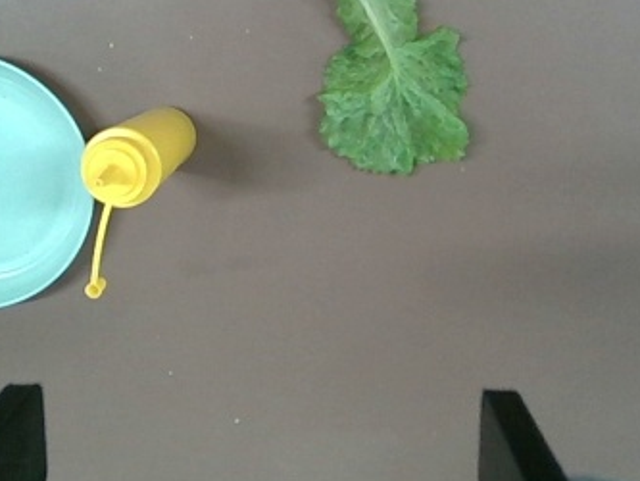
Input: A lid slides in horizontally and hides the ruffled green lettuce leaf only after hiding the yellow squeeze bottle at (137, 158). From which side of the image does it enter: left or right?
Output: left
Input: If a divider were set up midway between the yellow squeeze bottle at (137, 158) and the ruffled green lettuce leaf, which compartment would the ruffled green lettuce leaf end up in, from the camera's view: right or left?
Output: right
Input: If the image is read out row by row starting from the top, is the ruffled green lettuce leaf reached before the yellow squeeze bottle at (137, 158)?
Output: yes
